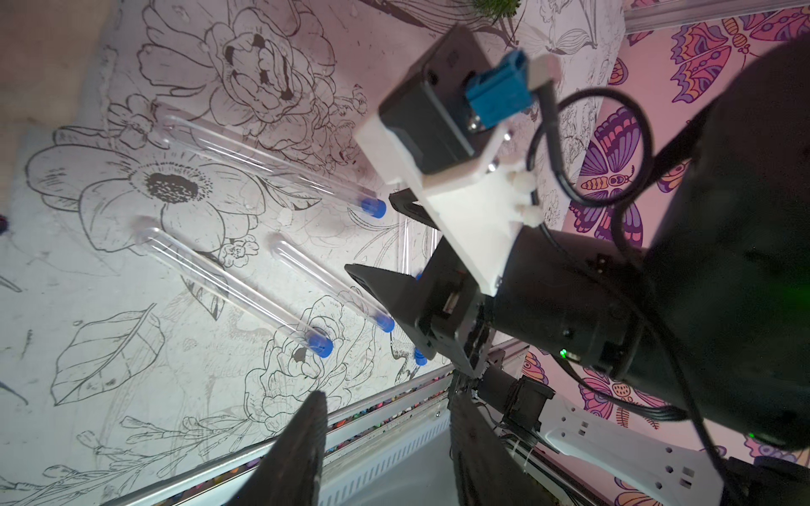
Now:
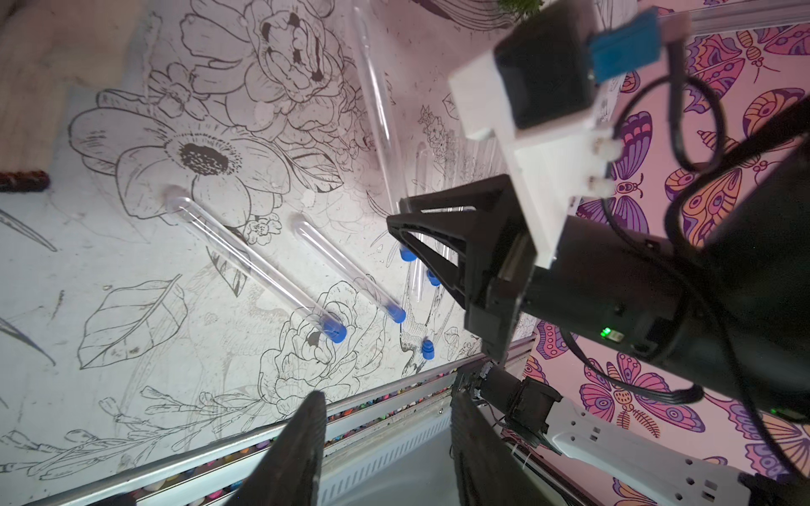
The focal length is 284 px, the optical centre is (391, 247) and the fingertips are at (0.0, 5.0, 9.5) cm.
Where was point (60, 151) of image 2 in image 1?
[18, 192]
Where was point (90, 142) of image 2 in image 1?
[49, 181]
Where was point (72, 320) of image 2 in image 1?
[43, 358]
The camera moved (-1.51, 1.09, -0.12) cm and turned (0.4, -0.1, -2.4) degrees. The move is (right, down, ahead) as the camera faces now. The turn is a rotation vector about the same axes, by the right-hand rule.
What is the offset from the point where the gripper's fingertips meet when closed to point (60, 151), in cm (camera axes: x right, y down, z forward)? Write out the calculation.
Match in image 1: (18, 192)
Lens distortion: small
Without the rotation = (18, 192) rotated by (-0.4, 0.1, 2.4) degrees = (22, 179)
Shift in x = 22 - 60 = -38 px
Pixels from centre = 22 - 391 = -369 px
Depth = (focal length * move right - pixels from centre * move ahead) / shift = (284 * (-1.51) - (-369) * (-0.12)) / (-38) = (-428.84 - 44.28) / (-38) = -473.12 / (-38) = 12.5 cm
Right of the camera: about -14.6 cm
Down from the camera: about -4.0 cm
Offset = (right, down, depth) - fingertips = (-14.6, -4.0, 12.5) - (0.0, 5.0, 9.5) = (-14.6, -9.0, 3.0) cm
Between the fingers? no
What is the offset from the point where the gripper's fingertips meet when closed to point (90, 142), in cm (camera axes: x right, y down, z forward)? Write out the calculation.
Match in image 1: (49, 181)
Lens distortion: small
Without the rotation = (49, 181) rotated by (-0.4, 0.1, 2.4) degrees = (54, 169)
Shift in x = 54 - 90 = -36 px
Pixels from centre = 54 - 391 = -337 px
Depth = (focal length * move right - pixels from centre * move ahead) / shift = (284 * (-1.51) - (-337) * (-0.12)) / (-36) = (-428.84 - 40.44) / (-36) = -469.28 / (-36) = 13.0 cm
Right of the camera: about -13.8 cm
Down from the camera: about -4.5 cm
Offset = (right, down, depth) - fingertips = (-13.8, -4.5, 13.0) - (0.0, 5.0, 9.5) = (-13.8, -9.5, 3.5) cm
Between the fingers? no
